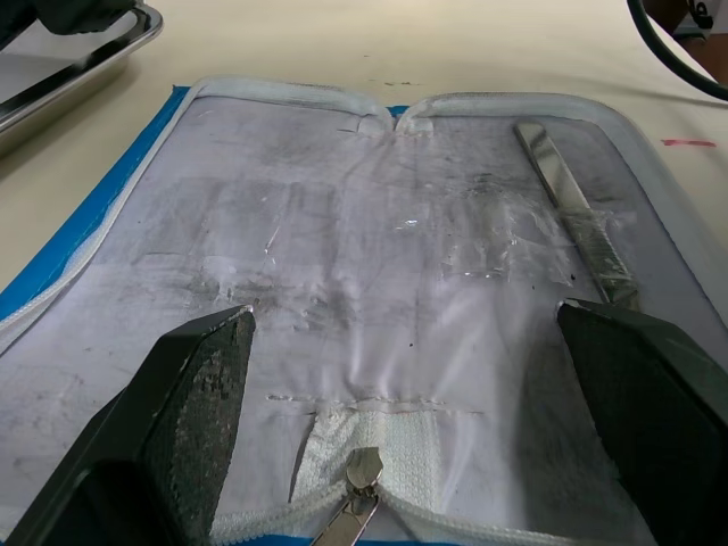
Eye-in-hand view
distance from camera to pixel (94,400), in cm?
about 9.6 cm
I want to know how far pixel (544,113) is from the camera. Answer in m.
about 0.192 m
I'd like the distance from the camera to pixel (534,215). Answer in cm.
about 13.7 cm
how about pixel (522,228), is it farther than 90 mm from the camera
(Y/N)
Y
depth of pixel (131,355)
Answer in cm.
about 10.5 cm
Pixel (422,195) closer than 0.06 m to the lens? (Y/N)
N
